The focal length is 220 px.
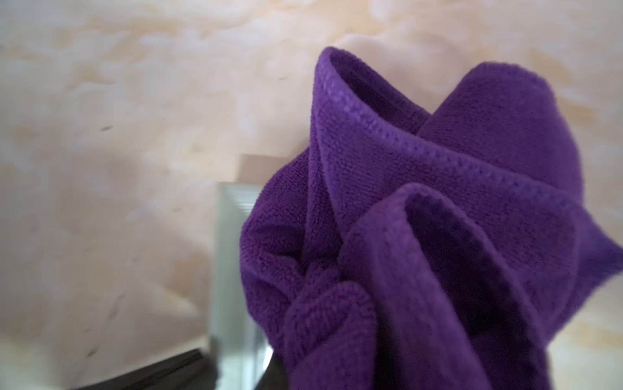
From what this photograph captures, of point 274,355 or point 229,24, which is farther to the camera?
point 229,24

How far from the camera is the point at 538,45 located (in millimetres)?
118

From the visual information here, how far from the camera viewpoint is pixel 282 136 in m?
0.120

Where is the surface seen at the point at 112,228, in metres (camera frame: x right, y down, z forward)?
(-0.112, 0.019, 0.122)

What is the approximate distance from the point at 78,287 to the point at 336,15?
0.202 metres

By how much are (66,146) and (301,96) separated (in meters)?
0.138

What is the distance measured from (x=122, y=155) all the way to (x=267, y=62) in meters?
0.096

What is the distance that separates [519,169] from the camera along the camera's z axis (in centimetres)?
8.3

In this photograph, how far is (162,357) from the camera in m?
0.120

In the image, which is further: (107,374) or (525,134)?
(107,374)

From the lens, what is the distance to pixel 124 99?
125mm

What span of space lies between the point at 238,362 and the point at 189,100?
13.5 cm

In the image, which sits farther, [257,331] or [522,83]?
[257,331]

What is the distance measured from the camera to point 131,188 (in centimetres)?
12.3

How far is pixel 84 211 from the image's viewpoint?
123mm

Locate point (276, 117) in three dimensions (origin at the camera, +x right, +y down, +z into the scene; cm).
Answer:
(-1.9, -3.9, 12.1)

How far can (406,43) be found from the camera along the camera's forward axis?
12.0 cm
